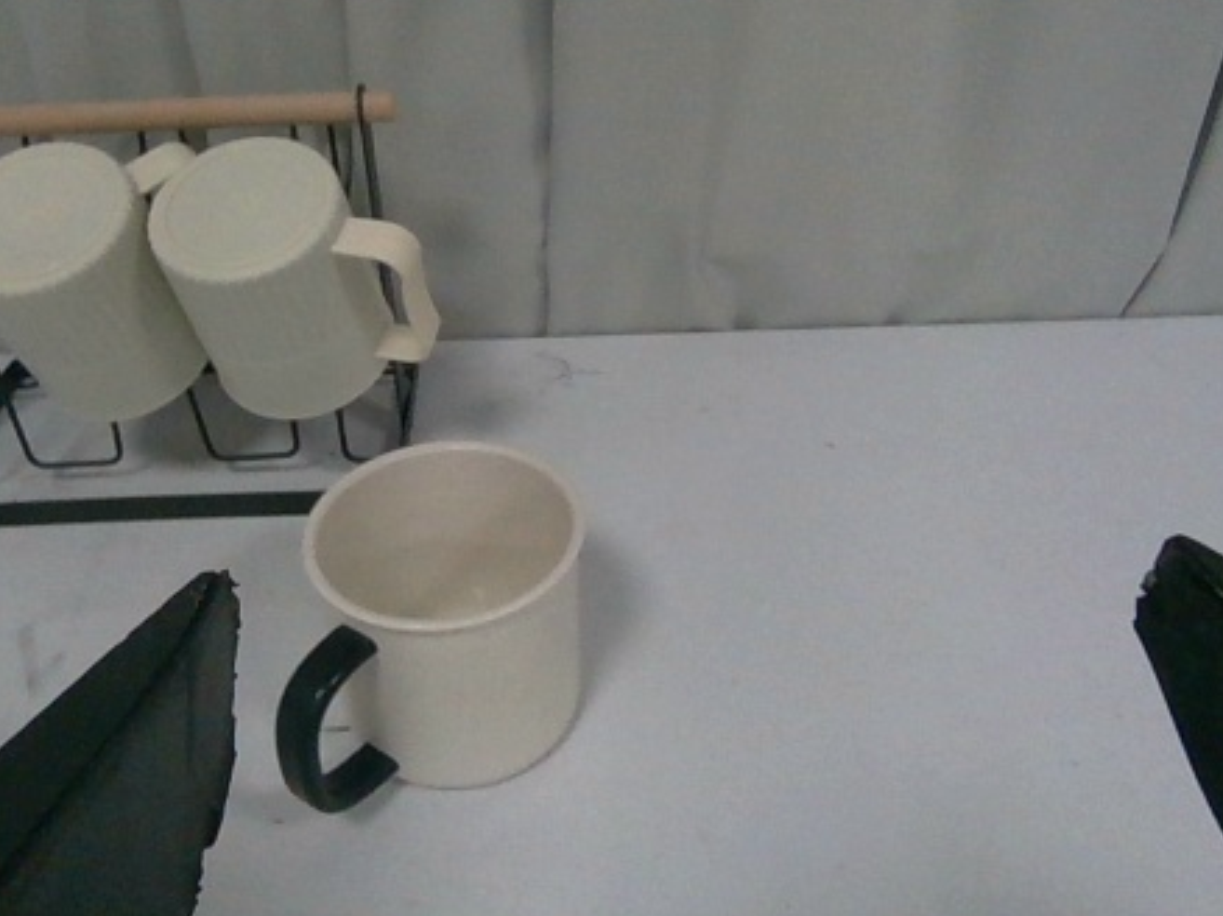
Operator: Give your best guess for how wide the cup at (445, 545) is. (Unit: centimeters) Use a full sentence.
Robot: To fit around the cup at (445, 545), the fingers should spread 8 centimeters.
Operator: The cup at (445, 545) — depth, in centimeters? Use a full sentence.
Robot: The camera sees the cup at (445, 545) at a depth of 44 centimeters.
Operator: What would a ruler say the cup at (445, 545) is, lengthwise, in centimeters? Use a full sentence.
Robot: The overall length of the cup at (445, 545) works out to 12 centimeters.
